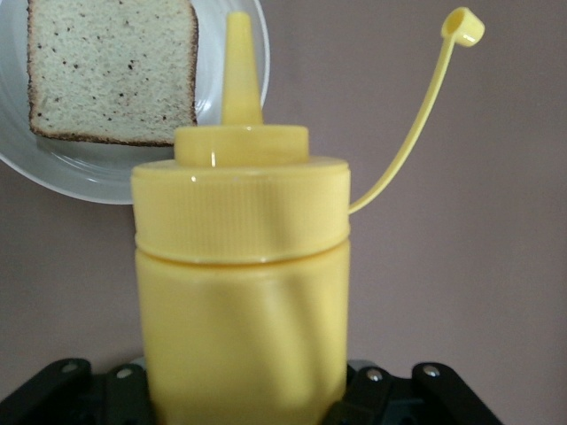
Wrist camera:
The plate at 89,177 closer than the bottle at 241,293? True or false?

false

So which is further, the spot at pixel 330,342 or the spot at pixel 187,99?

the spot at pixel 187,99

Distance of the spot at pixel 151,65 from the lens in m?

0.231 metres

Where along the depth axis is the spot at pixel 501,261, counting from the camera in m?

0.348 metres

